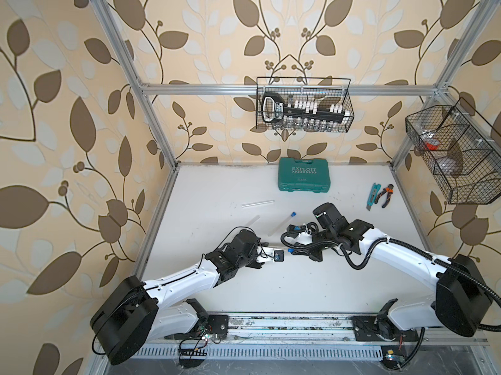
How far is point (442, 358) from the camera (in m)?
0.703
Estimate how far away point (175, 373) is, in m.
0.683
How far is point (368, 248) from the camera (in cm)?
55.8
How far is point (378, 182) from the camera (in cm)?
114.6
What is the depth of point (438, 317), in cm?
46.9
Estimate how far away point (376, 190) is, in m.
1.109
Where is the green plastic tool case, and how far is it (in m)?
(316, 178), 1.110 m
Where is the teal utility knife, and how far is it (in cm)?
(375, 189), 111.2 cm
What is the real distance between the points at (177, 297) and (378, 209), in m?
0.896
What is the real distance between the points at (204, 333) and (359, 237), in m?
0.562
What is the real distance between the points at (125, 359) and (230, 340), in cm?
36.4
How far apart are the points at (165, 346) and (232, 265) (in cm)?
36.8
